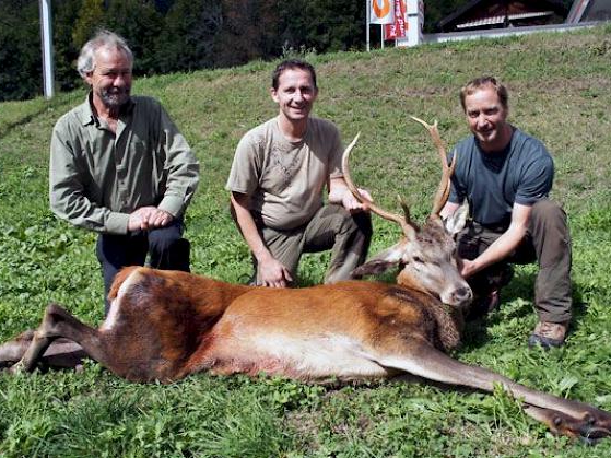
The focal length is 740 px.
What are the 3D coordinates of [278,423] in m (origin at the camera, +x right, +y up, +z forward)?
(-0.14, -1.01, 3.85)

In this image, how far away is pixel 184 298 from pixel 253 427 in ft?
3.40

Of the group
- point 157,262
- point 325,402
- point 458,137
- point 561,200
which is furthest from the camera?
point 458,137

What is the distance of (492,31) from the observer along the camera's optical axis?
79.4 ft

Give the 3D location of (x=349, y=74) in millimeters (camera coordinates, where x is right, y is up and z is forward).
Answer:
(1042, 3673, 17687)

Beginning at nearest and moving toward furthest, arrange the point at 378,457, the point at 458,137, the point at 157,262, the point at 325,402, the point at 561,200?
the point at 378,457, the point at 325,402, the point at 157,262, the point at 561,200, the point at 458,137

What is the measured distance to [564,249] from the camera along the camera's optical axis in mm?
4862

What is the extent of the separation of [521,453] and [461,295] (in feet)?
4.65

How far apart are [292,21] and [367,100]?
36.1 meters

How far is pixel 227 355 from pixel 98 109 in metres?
2.15

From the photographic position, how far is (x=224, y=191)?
11392 millimetres

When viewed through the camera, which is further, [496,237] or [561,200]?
[561,200]

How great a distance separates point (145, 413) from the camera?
3.88 m

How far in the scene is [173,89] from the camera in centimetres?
1852

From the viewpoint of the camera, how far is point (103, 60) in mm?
5103

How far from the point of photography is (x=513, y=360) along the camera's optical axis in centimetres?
448

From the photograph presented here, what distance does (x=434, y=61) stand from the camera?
1744 centimetres

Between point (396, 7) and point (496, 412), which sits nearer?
point (496, 412)

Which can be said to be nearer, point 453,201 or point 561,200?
point 453,201

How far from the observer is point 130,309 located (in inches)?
170

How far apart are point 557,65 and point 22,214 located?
11863mm

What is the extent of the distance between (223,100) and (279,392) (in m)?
13.4

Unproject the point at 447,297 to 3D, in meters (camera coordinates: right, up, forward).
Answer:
(0.93, -0.45, 4.85)
